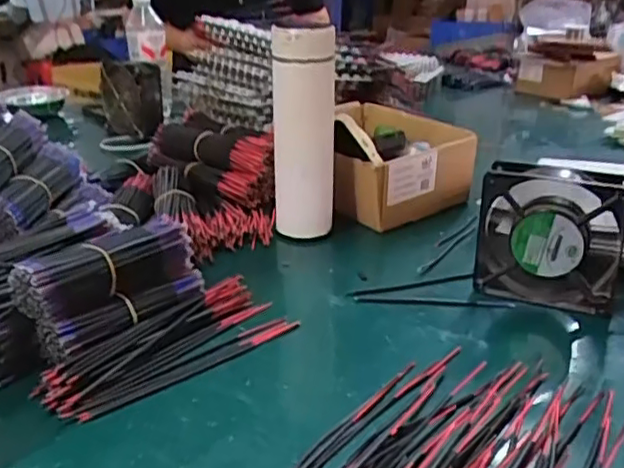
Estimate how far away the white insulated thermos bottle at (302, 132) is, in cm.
69.0
